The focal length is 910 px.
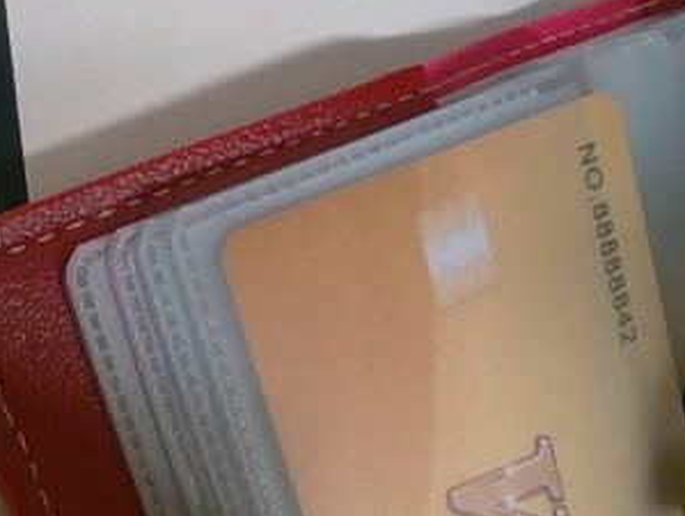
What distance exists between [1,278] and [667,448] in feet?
0.276

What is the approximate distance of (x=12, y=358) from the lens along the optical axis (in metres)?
0.079

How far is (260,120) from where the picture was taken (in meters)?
0.097

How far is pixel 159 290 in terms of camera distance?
0.082m

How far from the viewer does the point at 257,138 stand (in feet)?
0.315

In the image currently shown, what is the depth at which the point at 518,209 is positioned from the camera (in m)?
0.102

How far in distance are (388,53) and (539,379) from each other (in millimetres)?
42

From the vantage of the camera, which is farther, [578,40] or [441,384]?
[578,40]

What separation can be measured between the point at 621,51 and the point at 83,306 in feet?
0.231

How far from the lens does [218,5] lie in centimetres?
9.7

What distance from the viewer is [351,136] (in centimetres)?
10.1

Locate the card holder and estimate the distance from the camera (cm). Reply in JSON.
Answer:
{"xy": [24, 416], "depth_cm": 8.0}

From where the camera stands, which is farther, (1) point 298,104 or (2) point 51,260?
(1) point 298,104

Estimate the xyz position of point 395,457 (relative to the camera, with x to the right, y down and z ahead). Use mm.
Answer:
(5, 21, 96)

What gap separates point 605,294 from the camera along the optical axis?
11.0cm

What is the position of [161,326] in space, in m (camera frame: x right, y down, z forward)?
(-0.017, 0.006, 0.082)
